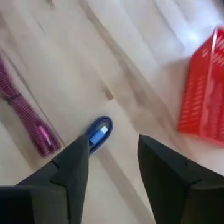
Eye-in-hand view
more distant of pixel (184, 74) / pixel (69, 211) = pixel (184, 74)
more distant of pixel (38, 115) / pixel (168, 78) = pixel (168, 78)
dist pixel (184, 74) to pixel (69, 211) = 11 inches
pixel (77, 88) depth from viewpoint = 10 inches
